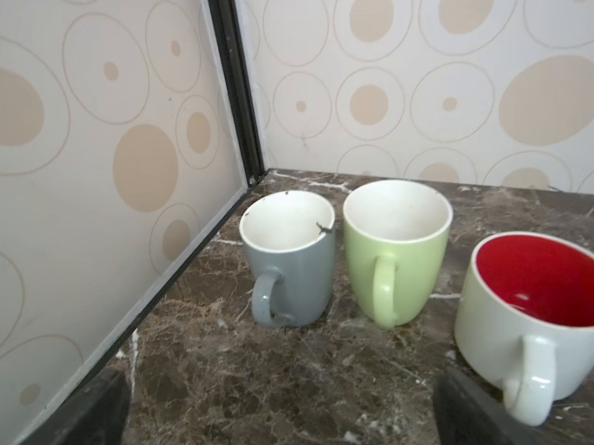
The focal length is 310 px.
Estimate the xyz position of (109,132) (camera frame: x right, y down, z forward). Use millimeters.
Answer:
(-210, -94, 333)

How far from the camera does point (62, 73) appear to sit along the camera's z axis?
280mm

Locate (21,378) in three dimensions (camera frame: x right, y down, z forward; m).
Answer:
(-0.258, 0.136, 0.281)

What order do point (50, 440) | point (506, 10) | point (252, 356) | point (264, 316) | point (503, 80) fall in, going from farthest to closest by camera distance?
point (503, 80), point (506, 10), point (252, 356), point (264, 316), point (50, 440)

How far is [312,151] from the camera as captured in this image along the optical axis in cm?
55.7

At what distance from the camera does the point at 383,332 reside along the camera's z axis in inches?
11.32

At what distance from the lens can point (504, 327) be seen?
207 mm

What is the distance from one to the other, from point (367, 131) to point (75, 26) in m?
0.397

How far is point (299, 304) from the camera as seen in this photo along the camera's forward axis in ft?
0.875

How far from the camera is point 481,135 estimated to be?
453 millimetres

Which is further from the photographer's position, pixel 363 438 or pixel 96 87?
pixel 96 87

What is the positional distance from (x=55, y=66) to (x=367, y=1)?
37.1cm

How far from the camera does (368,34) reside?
16.92 inches

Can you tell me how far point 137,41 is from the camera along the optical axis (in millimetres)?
351

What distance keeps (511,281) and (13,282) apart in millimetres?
430

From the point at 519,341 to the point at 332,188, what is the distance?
0.320 meters

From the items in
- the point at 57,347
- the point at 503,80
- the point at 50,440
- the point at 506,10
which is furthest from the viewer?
the point at 503,80

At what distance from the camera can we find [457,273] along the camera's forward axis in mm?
333

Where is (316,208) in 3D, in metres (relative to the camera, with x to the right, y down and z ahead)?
(0.017, -0.012, 0.279)

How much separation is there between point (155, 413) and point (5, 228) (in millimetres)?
194

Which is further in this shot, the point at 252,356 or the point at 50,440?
the point at 252,356

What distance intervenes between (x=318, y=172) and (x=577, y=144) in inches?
13.59

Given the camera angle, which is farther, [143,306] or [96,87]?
[143,306]
